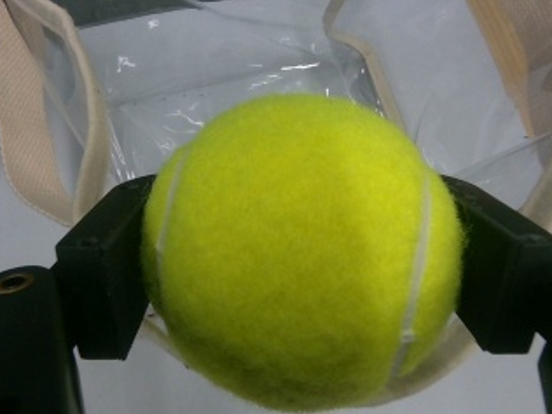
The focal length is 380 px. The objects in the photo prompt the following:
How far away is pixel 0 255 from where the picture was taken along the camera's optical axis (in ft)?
0.99

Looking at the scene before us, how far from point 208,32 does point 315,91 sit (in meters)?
0.12

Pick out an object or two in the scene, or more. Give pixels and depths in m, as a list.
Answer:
- tennis ball [299,252]: 0.066 m

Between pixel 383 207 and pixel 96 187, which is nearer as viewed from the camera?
pixel 383 207

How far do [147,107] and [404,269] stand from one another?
0.32 metres

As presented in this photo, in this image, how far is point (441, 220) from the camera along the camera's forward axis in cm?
7.6

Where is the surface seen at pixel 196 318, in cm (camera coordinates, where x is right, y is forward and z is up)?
(-1.5, 7.1, -2.1)

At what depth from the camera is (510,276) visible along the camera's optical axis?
0.07 m

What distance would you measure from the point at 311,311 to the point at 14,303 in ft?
0.17

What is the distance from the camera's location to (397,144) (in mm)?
80

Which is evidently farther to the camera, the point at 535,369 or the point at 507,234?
the point at 535,369

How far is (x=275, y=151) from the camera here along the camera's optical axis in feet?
0.24

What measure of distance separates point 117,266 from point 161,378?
0.24m

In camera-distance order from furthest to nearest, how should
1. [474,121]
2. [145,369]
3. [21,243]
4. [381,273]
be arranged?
[474,121] > [21,243] > [145,369] > [381,273]

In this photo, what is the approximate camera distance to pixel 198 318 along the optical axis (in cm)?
7.0

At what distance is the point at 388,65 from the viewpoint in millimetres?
341

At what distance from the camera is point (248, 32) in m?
0.35

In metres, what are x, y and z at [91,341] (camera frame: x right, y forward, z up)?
(-0.037, 0.075, -0.027)
